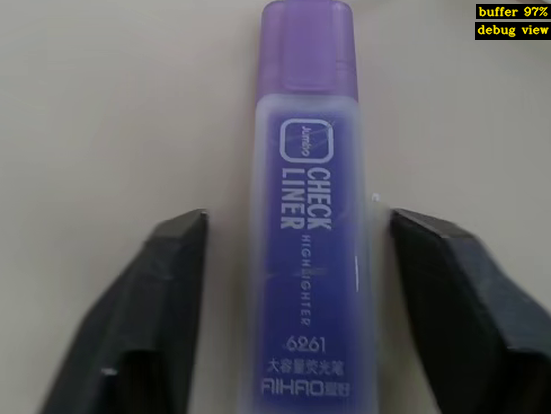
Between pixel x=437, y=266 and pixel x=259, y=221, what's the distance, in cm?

3.6 cm

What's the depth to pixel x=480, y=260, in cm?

7.6 cm

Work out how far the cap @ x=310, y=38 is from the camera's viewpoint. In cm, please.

11.7 cm

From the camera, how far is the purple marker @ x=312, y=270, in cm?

8.8 cm

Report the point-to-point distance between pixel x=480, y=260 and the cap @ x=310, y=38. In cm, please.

7.2 cm

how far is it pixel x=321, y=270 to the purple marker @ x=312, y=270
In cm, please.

0.2 cm

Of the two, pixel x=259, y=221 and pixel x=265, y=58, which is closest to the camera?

pixel x=259, y=221

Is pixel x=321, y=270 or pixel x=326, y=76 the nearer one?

pixel x=321, y=270

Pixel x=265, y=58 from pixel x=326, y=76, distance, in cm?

1.8 cm

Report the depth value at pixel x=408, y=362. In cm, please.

9.5 cm

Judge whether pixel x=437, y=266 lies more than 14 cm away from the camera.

no

